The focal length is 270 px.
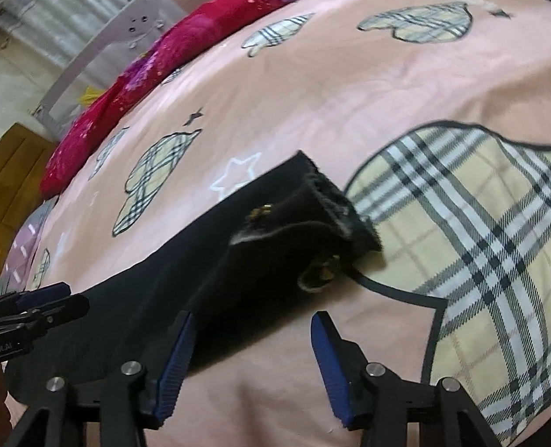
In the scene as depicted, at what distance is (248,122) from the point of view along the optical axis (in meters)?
0.30

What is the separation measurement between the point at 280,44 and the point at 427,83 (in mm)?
327

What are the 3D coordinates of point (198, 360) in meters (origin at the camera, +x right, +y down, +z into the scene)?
(-0.051, 0.091, 0.160)

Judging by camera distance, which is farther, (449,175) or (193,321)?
(449,175)

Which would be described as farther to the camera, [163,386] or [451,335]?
[451,335]

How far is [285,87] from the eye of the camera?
30.2cm

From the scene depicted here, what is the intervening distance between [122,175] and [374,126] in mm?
462

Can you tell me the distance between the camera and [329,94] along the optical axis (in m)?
0.25

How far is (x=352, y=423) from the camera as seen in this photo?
0.06 m

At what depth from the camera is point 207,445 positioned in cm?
12.2

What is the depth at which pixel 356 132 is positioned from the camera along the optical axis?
195mm

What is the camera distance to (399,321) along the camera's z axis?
11.4 centimetres

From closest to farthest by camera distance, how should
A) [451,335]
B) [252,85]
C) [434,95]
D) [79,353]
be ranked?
[451,335]
[434,95]
[79,353]
[252,85]

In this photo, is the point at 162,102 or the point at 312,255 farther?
the point at 162,102

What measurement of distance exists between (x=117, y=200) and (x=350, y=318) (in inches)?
16.99

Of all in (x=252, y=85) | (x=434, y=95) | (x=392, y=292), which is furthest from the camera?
(x=252, y=85)

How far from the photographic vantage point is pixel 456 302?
0.10 metres

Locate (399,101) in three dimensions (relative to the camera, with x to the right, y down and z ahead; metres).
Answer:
(0.100, -0.100, 0.188)

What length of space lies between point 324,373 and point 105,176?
2.052ft

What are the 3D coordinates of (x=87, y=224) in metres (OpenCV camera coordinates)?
(-0.380, -0.007, 0.459)

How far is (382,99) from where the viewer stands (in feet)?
0.66

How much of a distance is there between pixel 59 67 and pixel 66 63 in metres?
0.09

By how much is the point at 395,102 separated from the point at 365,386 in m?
0.20
